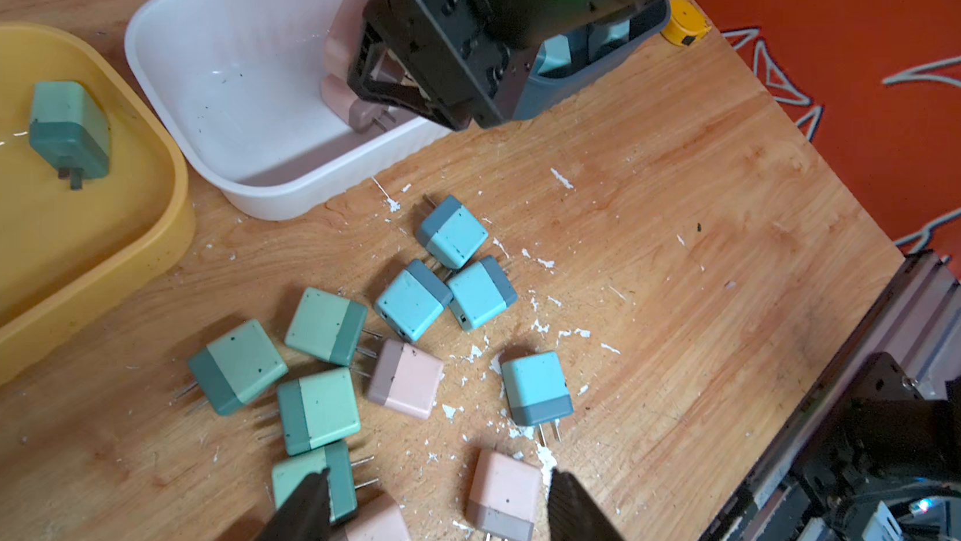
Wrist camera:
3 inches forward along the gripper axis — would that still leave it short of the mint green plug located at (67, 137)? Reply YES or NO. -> YES
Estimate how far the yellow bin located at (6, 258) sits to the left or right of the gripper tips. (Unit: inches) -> 10.8 inches left, approximately.
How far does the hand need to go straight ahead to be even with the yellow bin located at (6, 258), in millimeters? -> It's 163 millimeters.
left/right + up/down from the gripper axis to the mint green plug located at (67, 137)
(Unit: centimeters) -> It's 22.9 centimeters left and 4.7 centimeters up.
